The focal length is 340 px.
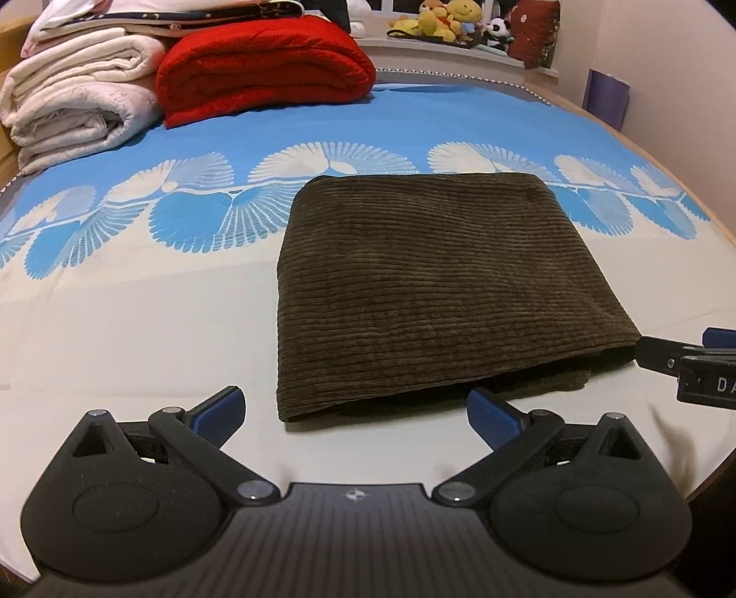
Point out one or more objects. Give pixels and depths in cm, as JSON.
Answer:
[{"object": "dark olive corduroy pants", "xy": [441, 285], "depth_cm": 29.6}, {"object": "bed", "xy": [115, 322], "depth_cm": 32.6}, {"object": "folded red blanket", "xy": [261, 69], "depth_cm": 70.3}]

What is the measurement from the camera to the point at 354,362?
0.253 meters

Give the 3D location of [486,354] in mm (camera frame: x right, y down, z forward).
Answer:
(102, 34, 257)

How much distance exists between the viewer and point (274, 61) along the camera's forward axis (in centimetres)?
69.0

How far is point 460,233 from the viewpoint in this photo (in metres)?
0.347

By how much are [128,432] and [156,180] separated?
0.637m

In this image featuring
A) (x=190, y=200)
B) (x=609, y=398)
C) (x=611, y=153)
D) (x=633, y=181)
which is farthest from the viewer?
(x=611, y=153)

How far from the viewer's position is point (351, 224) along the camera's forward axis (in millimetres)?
331

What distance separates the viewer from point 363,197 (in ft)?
1.174

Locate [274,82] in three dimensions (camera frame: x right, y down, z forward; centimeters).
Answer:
(-22.0, -60.8, 74.7)

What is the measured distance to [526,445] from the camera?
3.00 inches

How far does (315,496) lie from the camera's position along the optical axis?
0.060 metres

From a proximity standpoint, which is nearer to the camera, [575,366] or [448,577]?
[448,577]

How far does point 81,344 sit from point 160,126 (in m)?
0.791

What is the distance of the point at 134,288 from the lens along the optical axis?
36.2 cm

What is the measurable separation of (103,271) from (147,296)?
0.115 metres

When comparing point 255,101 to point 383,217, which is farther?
point 255,101

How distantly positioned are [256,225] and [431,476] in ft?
1.196
